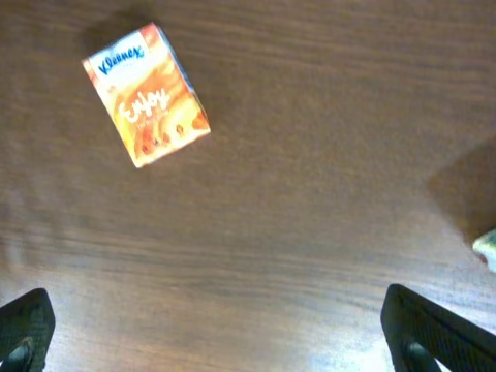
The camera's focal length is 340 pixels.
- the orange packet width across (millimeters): 53
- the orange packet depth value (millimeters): 205
